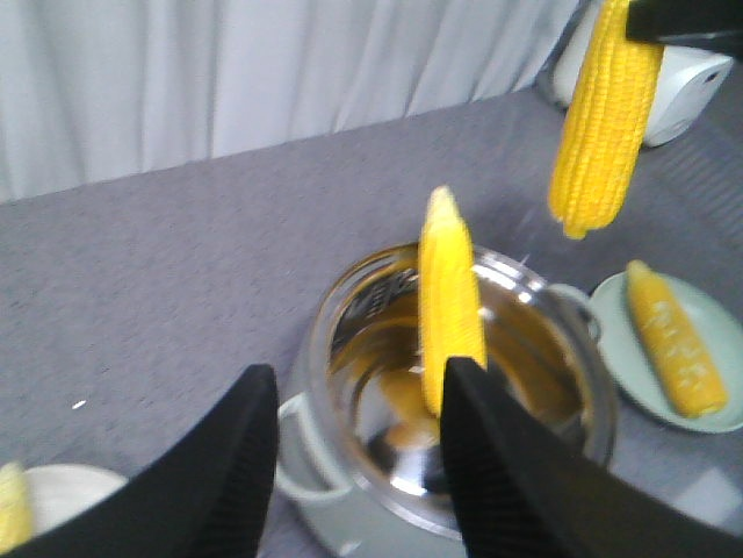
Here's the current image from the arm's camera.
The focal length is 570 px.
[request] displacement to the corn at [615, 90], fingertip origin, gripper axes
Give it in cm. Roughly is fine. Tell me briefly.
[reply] Move the gripper 16 cm right, 4 cm up and 26 cm forward.
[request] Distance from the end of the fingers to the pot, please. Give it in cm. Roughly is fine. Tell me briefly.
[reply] approx 25 cm
